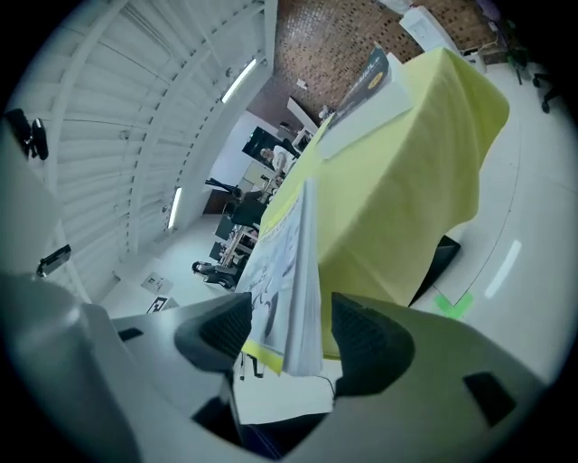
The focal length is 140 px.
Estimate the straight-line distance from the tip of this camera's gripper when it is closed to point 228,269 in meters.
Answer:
2.427

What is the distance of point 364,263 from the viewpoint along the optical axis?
4.92 inches

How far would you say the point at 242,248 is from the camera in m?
3.790

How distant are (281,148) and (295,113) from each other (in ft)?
10.535

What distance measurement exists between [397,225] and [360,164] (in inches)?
3.05

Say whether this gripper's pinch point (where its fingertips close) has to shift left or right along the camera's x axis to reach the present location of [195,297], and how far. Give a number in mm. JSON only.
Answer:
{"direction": "left", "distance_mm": 2040}

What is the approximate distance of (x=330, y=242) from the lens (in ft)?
0.401

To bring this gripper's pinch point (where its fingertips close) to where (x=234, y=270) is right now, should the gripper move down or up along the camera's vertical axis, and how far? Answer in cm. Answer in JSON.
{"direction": "down", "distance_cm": 64.7}

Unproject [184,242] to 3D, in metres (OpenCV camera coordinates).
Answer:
(-3.189, 0.375, 3.617)

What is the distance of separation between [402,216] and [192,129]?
3.878 meters

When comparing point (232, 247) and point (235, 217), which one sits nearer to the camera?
point (235, 217)

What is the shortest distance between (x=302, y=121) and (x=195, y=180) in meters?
4.152

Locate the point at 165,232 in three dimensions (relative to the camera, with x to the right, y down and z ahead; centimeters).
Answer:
(-377.0, 6.8, 337.8)

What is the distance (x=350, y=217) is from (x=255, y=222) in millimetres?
2151

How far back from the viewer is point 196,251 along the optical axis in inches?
141.80

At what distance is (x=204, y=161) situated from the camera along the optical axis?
3.506 metres

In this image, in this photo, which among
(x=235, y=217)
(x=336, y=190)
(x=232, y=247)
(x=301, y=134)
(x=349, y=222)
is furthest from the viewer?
(x=301, y=134)

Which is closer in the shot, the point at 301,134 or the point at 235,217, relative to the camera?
the point at 235,217

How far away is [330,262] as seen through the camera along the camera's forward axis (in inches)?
4.77

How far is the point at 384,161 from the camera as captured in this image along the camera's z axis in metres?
0.103

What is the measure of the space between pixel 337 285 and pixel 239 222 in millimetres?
2234

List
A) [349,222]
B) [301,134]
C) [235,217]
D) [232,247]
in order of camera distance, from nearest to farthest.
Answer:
[349,222]
[235,217]
[232,247]
[301,134]

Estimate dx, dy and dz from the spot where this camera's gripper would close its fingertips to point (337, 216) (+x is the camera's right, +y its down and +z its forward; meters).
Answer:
(0.056, -0.067, 0.026)

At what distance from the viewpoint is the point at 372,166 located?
0.115 m

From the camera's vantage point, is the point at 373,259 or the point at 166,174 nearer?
the point at 373,259

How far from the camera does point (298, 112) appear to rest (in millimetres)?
3786

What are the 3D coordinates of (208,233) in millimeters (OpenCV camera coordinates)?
(-2935, 115, 4591)
